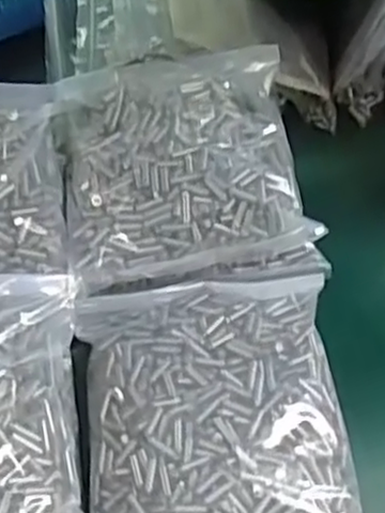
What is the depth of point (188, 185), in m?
0.54
